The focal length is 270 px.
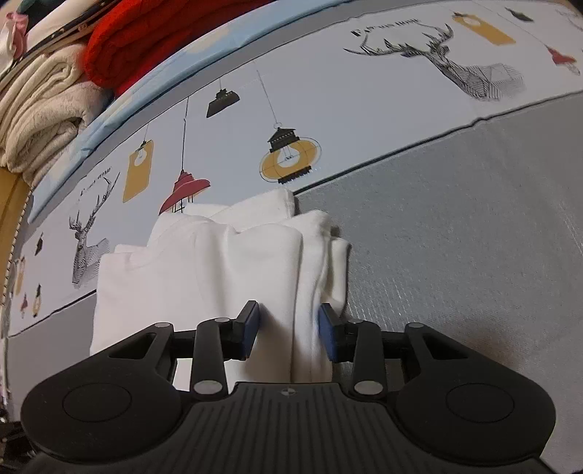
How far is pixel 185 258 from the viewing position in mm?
185

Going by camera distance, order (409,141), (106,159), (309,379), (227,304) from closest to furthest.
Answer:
(309,379), (227,304), (409,141), (106,159)

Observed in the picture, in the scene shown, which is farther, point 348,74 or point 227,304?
point 348,74

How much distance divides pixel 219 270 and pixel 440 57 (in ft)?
1.181

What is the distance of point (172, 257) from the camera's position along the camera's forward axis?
0.628ft

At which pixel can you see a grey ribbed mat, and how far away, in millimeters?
[456, 237], 177 millimeters

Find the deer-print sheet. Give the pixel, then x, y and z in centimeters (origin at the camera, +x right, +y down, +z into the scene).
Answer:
(328,91), at (4.7, -18.3, 28.8)

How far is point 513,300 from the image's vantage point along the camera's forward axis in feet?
0.467

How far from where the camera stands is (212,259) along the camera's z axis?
177 millimetres

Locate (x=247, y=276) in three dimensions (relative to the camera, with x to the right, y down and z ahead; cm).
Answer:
(-2.6, 2.0, 16.7)

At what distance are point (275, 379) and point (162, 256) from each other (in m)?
0.126

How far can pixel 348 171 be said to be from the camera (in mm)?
235

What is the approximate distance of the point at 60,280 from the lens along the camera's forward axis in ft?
1.249

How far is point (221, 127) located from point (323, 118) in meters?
0.144

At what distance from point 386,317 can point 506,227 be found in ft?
0.394

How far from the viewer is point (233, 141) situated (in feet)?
1.029

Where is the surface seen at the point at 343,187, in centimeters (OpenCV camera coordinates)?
(4.7, -4.9, 22.9)

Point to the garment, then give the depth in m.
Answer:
(218, 262), 0.176 m

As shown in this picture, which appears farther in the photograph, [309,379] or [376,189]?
[376,189]

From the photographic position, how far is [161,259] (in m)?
0.196
